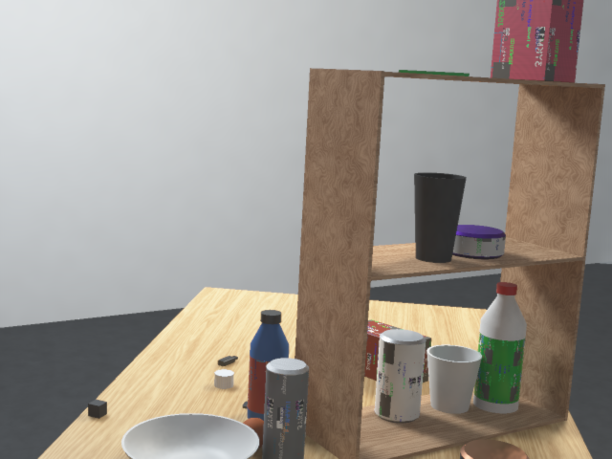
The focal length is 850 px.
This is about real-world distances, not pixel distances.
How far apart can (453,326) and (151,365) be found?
645 mm

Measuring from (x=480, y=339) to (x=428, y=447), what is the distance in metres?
0.212

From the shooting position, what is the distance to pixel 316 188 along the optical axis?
44.31 inches

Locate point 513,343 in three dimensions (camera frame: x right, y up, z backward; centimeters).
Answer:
(30.6, -16.9, -126.0)

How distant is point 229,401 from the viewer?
1.284 metres

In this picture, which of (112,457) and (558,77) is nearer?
(112,457)

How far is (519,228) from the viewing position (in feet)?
4.385

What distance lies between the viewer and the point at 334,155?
1084 millimetres

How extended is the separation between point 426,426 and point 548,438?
0.172 m

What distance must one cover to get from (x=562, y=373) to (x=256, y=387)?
45.9 centimetres

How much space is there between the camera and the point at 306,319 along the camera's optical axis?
45.76 inches

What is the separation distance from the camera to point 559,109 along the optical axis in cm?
125.6

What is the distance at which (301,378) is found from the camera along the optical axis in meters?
1.042

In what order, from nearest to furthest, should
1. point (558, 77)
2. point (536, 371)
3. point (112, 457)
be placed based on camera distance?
point (112, 457) → point (558, 77) → point (536, 371)

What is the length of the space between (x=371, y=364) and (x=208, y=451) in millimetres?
391

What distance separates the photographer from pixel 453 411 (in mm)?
1266

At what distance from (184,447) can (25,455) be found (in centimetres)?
149.2

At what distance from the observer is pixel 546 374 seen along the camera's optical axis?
1.303m

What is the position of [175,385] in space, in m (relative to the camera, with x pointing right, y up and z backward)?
(-0.204, -0.244, -1.334)

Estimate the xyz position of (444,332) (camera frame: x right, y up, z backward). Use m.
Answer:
(0.275, -0.204, -1.698)

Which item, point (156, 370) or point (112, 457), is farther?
point (156, 370)

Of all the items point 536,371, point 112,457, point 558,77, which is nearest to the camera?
point 112,457
